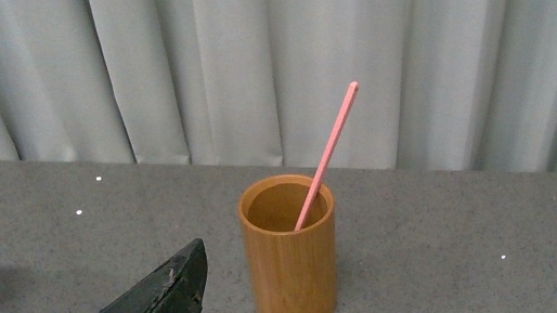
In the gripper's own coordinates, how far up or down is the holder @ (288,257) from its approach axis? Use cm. Go 17.5 cm down.
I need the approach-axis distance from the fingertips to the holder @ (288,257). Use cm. 18.1 cm more.
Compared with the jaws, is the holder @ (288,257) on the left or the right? I'm going with left.
